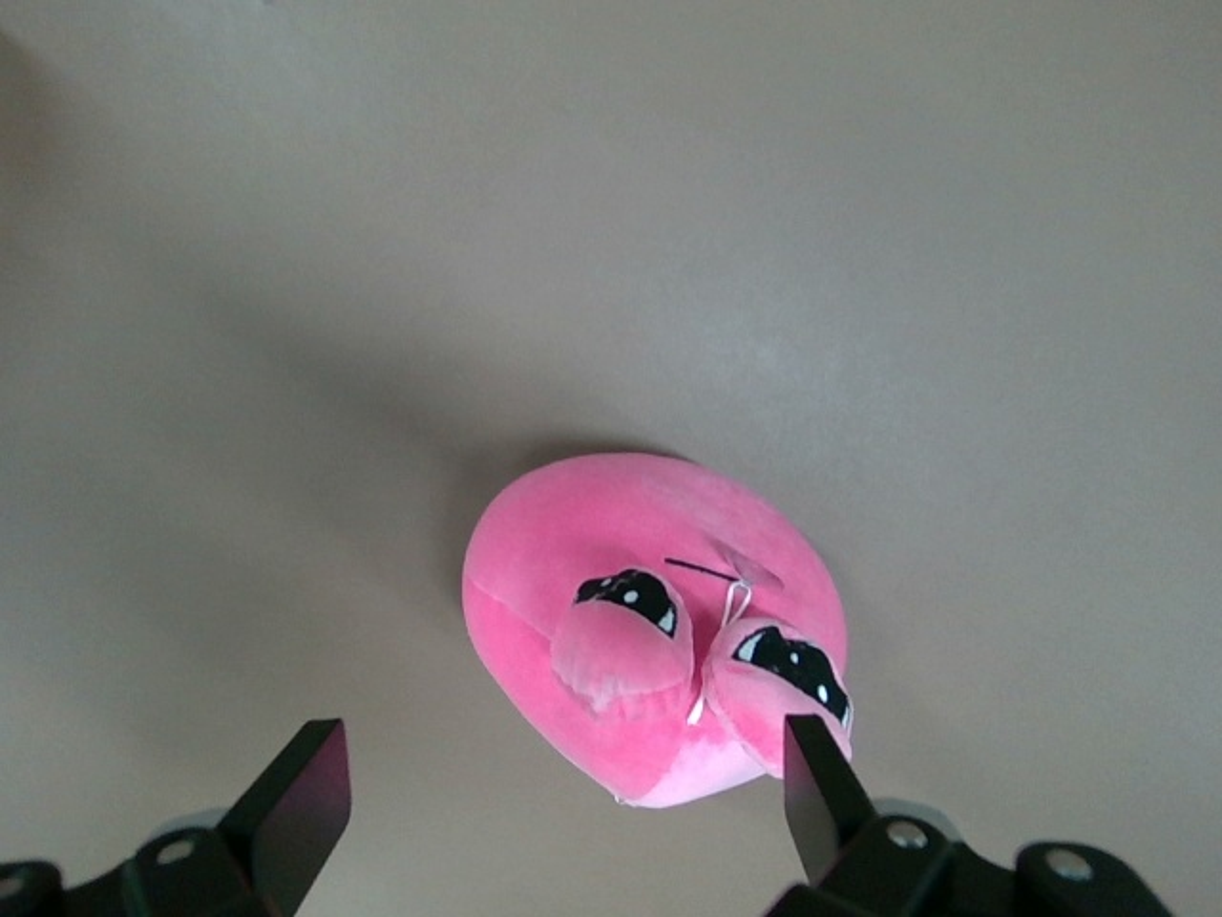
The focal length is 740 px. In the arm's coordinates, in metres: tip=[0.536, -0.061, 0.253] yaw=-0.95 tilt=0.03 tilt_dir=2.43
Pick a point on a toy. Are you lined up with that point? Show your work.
Toy: pixel (640, 621)
Where the gripper would land: (588, 613)
Error right in the picture ≈ 0.017 m
Error up in the picture ≈ -0.001 m
Picture right, in the arm's axes = (cos(yaw), sin(yaw)) = (cos(-0.95), sin(-0.95)) = (0.582, -0.813)
Picture up, in the arm's axes = (-sin(yaw), cos(yaw)) = (0.813, 0.582)
Move = error right × picture right + error up × picture up = 0.017 × (0.582, -0.813) + (-0.001) × (0.813, 0.582) = (0.009, -0.014) m
Goal = tip + move = (0.536, -0.061) + (0.009, -0.014) = (0.545, -0.075) m
Distance to move = √(0.009² + (-0.014)²) = 0.017 m
Lined up (within 0.02 m)? 0.017 < 0.02, so yes
